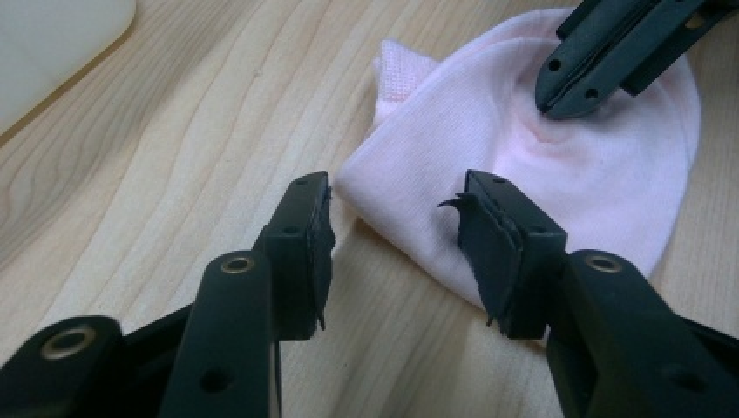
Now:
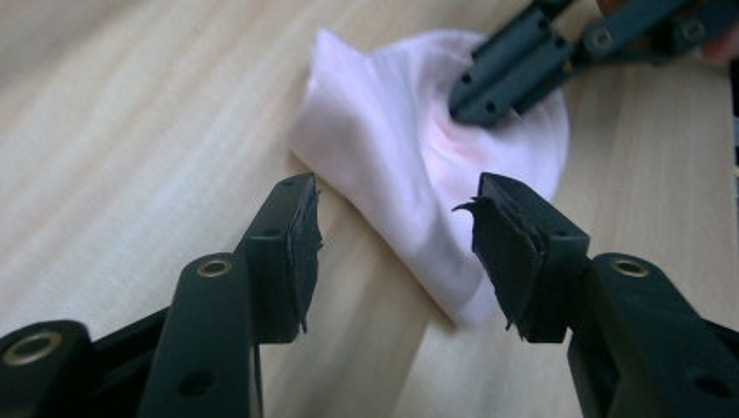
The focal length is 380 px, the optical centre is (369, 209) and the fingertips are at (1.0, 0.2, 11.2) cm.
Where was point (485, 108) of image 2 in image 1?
[583, 96]
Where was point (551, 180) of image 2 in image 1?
[676, 177]
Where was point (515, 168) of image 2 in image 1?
[622, 166]
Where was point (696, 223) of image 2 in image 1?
out of view
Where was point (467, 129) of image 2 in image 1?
[562, 125]
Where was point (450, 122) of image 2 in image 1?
[540, 120]
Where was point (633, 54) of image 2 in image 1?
out of view
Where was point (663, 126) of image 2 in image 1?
out of view
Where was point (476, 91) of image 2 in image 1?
[570, 76]
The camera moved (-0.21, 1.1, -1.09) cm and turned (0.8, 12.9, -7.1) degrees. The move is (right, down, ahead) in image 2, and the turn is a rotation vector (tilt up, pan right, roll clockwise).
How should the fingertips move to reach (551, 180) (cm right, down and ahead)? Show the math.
Same point in image 1: (676, 177)
Lens distortion: small
Without the rotation = (676, 177) rotated by (-0.8, -12.9, 7.1) degrees = (556, 214)
Parallax in y = 214 - 180 = 34 px
Pixels from centre = 214 - 209 = 5 px
Depth = (focal length * move down - pixels from centre * move ahead) / parallax = (380 * 1.1 - 5 * (-1.09)) / 34 = (418 - (-5.45)) / 34 = 423.45 / 34 = 12.5 cm
Right of the camera = (x - centre x) * depth / focal length = (551 - 369) * 12.5 / 380 = 6.0 cm
Down from the camera = (y - centre y) * depth / focal length = (180 - 209) * 12.5 / 380 = -1.0 cm
Offset = (right, down, depth) - fingertips = (6.0, -1.0, 12.5) - (1.0, 0.2, 11.2) = (5.0, -1.2, 1.3) cm
Between the fingers? no
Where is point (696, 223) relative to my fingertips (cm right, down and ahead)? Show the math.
Same point in image 1: out of view, so can't triangulate
Estimated depth ~ 15.9 cm
Right of the camera = (x - centre x) * depth / focal length = (696 - 369) * 15.9 / 380 = 13.7 cm
Down from the camera = (y - centre y) * depth / focal length = (223 - 209) * 15.9 / 380 = 0.6 cm
Offset = (right, down, depth) - fingertips = (13.7, 0.6, 15.9) - (1.0, 0.2, 11.2) = (12.7, 0.4, 4.7) cm
Between the fingers? no
